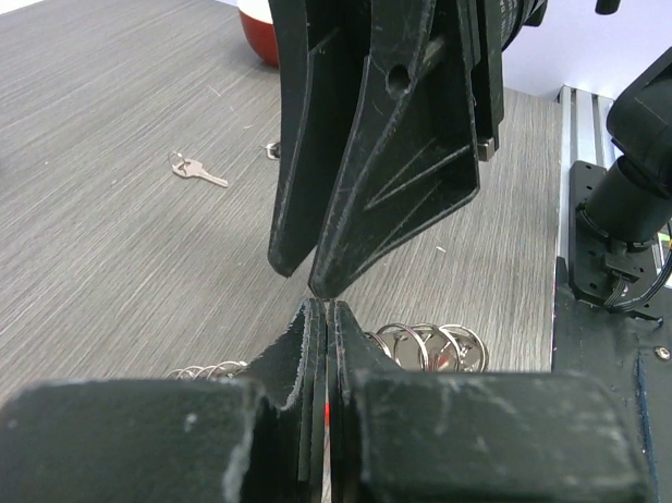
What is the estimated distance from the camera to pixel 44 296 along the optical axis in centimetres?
27.5

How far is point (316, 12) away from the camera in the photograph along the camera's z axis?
0.150m

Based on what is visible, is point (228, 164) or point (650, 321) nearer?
point (650, 321)

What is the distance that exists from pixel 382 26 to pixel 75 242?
0.913ft

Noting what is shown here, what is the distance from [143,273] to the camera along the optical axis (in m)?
0.297

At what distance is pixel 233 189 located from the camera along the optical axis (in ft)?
1.208

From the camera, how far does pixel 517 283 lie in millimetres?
338

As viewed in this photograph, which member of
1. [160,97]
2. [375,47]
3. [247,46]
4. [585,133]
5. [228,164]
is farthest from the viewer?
[247,46]

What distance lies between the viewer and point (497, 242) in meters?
0.368

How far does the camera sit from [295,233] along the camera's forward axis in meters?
0.173

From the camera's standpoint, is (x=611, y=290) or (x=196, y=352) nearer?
(x=196, y=352)

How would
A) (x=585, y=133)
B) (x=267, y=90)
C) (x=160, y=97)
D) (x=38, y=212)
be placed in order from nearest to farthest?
1. (x=38, y=212)
2. (x=160, y=97)
3. (x=267, y=90)
4. (x=585, y=133)

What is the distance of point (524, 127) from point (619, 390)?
33.5 centimetres

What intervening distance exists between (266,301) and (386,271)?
94mm

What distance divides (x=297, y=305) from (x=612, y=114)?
11.12 inches

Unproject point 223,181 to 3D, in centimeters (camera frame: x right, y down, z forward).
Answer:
(-9.8, -6.1, 37.4)

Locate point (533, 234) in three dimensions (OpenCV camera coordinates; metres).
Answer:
(0.176, -0.015, 0.381)

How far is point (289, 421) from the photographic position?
4.4 centimetres

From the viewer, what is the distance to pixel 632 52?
21.74 inches

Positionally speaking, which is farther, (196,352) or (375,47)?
(196,352)

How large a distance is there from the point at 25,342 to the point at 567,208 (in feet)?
1.487

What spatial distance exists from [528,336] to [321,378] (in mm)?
265

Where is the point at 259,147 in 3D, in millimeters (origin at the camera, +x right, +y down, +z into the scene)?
(-73, -100, 413)
